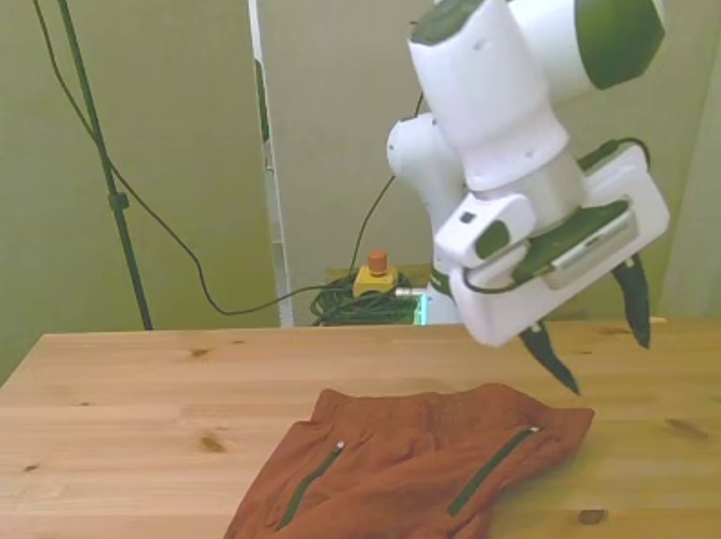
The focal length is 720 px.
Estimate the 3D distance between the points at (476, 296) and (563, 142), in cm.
13.4
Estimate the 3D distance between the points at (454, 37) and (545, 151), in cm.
10.7
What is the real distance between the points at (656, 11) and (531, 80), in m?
0.113
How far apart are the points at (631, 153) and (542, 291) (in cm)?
13.5
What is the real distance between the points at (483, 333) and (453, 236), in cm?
8.4
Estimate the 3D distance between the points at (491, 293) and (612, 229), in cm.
11.7
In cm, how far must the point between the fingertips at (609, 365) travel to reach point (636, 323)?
4.6
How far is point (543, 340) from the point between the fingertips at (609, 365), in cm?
8.5
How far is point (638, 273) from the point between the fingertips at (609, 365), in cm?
9.1
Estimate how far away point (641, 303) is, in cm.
64.7
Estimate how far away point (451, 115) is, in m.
0.532
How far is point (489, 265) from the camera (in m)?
0.578
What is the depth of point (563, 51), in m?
0.555
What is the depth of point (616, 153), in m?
0.597
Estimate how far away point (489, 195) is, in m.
0.562
